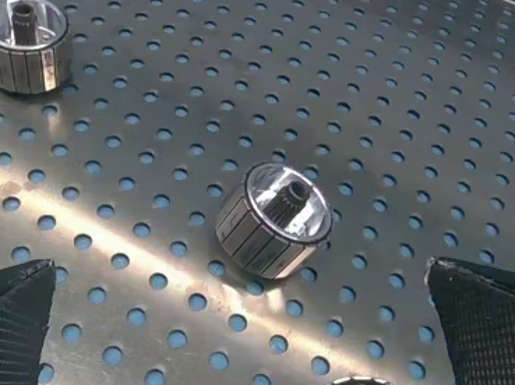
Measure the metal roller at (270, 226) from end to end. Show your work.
Real size: about 4.2 cm
Opposite edges: (240, 265), (308, 178)
Apparent size = sqrt((308 - 240)^2 + (265 - 178)^2) = 110 px
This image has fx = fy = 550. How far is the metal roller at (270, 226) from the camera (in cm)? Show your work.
Depth = focal length * real size / apparent size = 550 * 4.2 / 110 = 21.0 cm
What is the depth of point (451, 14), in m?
0.341
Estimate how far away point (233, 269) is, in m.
0.216
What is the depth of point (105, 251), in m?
0.211
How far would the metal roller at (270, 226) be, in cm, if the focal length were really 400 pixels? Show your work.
Depth = focal length * real size / apparent size = 400 * 4.2 / 110 = 15.3 cm
